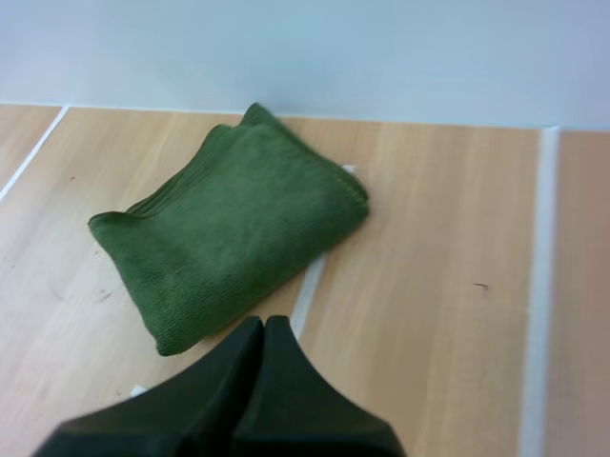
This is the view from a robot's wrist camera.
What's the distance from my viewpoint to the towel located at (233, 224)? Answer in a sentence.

The towel located at (233, 224) has a depth from the camera of 32.6 centimetres.

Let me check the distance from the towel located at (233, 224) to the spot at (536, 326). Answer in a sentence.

The distance of the towel located at (233, 224) from the spot at (536, 326) is about 24.4 centimetres.

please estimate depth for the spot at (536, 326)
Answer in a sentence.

The spot at (536, 326) appears at a camera distance of 24.6 centimetres.

